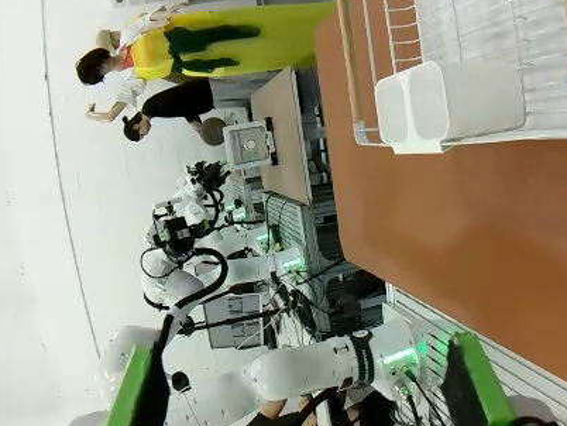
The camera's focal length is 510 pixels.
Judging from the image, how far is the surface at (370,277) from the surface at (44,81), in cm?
about 420.6cm

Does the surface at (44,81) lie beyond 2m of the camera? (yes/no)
yes

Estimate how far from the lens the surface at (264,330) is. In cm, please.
about 348.0cm

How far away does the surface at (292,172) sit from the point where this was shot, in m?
about 2.375m

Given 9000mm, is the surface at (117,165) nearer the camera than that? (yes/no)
yes

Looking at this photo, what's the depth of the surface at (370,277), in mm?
about 2377mm

